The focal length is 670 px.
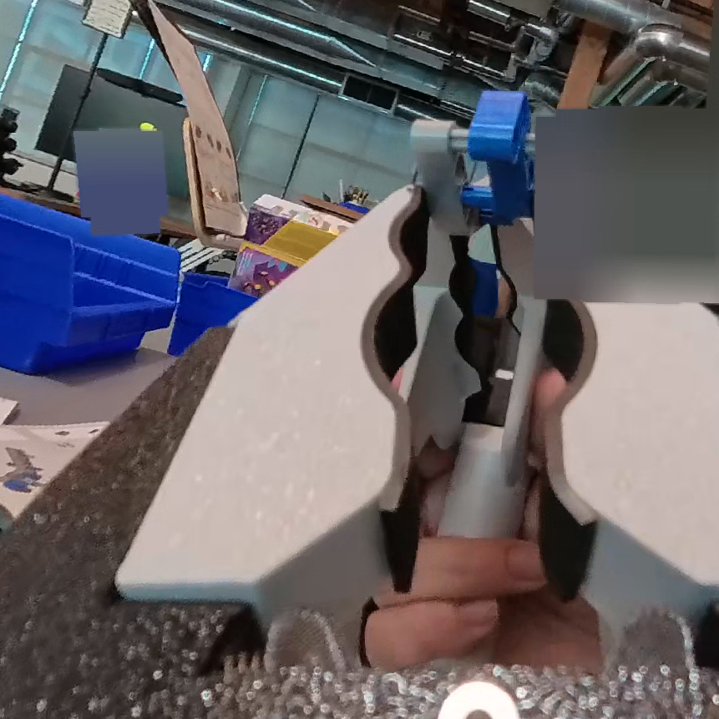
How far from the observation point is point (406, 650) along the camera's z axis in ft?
0.664

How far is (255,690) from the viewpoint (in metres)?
0.059

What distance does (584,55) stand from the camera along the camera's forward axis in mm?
3894

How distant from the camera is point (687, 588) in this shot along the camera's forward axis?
0.062m

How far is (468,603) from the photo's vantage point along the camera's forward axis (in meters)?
0.199

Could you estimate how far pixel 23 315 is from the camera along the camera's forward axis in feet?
1.699

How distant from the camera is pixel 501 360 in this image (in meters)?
0.304
